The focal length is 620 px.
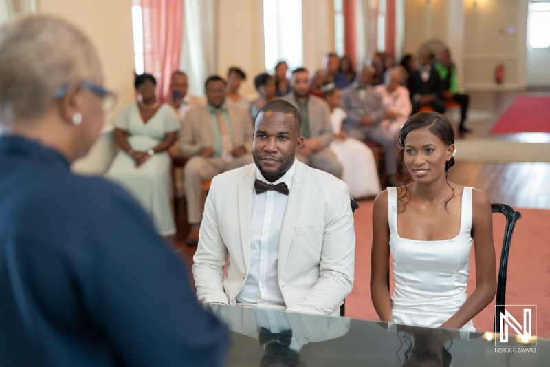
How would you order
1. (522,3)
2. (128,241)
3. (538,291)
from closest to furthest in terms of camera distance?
(128,241), (538,291), (522,3)

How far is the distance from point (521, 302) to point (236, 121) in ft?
10.7

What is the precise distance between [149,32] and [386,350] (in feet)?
18.9

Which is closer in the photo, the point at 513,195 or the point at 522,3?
the point at 513,195

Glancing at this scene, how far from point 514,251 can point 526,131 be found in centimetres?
718

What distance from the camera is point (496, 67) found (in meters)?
20.5

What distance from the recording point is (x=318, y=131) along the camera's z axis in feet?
21.9

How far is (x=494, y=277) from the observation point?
2.48 meters

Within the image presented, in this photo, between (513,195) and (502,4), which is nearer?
(513,195)

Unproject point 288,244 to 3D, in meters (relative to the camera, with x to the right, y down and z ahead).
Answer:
(0.05, 0.25, 2.50)

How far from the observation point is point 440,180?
8.46 ft

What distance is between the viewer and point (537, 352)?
1.82 meters

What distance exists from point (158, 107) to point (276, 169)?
12.0 feet

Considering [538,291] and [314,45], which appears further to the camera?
[314,45]

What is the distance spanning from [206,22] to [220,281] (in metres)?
5.83

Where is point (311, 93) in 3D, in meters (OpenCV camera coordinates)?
(0.46, -1.14, 7.86)

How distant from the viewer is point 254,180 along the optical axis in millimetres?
2670

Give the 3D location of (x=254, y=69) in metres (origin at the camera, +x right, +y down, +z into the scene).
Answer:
(-0.31, -1.69, 9.20)

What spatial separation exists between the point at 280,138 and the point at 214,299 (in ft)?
2.43

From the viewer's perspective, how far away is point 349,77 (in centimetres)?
1160

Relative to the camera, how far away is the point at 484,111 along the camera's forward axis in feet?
48.9

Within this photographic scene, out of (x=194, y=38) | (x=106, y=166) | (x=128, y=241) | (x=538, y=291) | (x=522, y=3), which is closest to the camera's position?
(x=128, y=241)

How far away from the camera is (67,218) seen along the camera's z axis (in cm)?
85
